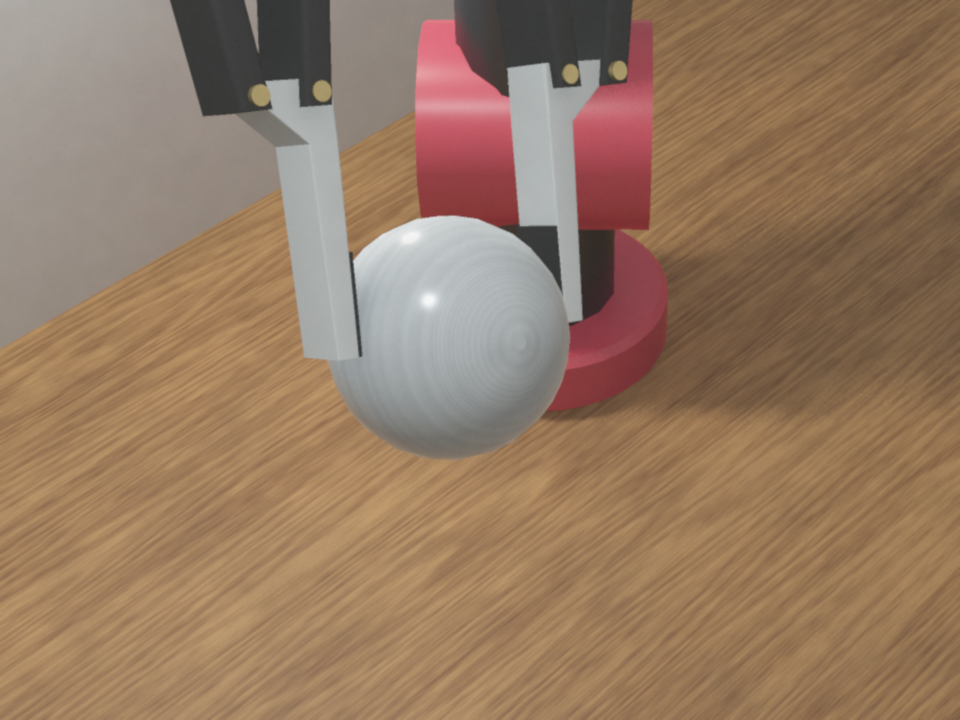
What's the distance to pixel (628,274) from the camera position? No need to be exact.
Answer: 99 cm
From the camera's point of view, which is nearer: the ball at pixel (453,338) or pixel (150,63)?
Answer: the ball at pixel (453,338)
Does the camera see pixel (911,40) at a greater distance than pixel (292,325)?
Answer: yes
